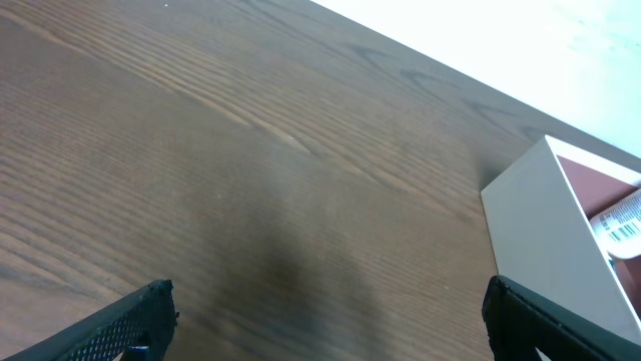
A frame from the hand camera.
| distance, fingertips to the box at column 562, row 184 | 0.255 m. |
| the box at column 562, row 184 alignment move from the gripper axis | 0.192 m to the right, then 0.043 m down. |
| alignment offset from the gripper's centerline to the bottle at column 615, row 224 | 0.289 m to the right, then 0.105 m down. |
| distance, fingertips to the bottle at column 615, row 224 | 0.365 m. |
